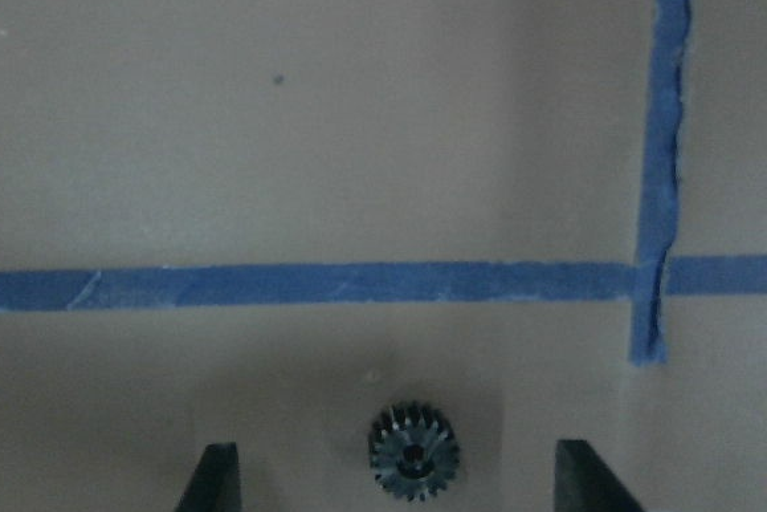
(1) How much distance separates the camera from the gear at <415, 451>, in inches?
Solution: 6.1 inches
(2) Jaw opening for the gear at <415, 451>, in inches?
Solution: 0.9 inches
